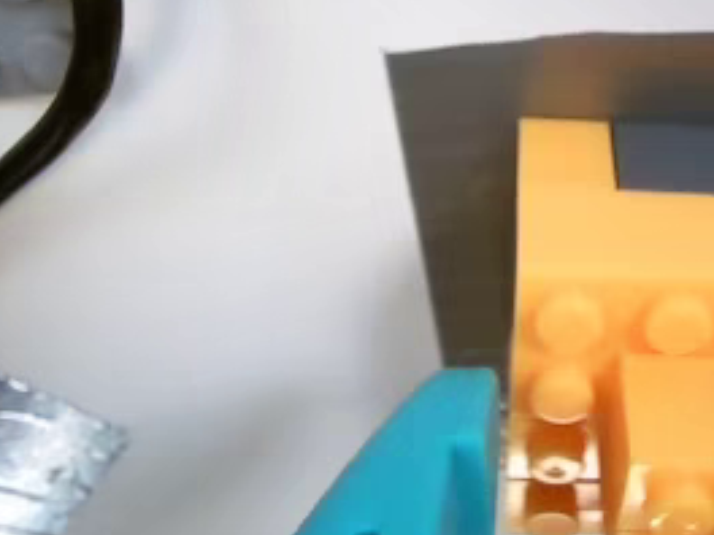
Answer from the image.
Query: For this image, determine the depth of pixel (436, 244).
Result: Approximately 90 mm.
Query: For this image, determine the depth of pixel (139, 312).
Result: Approximately 101 mm.
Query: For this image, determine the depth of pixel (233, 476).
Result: Approximately 115 mm.
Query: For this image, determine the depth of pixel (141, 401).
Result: Approximately 109 mm.
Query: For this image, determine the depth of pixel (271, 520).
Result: Approximately 120 mm.
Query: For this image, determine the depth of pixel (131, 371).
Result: Approximately 107 mm.
